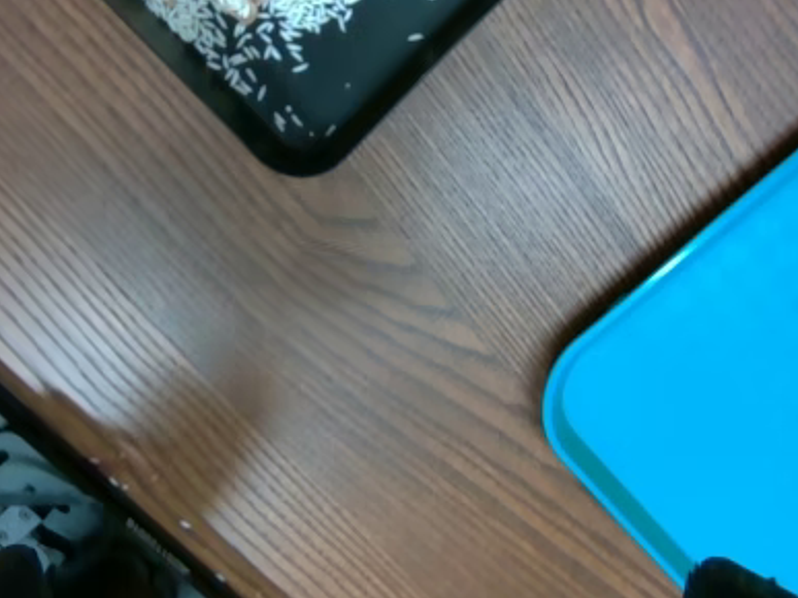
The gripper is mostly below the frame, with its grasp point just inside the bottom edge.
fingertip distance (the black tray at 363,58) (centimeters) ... 26
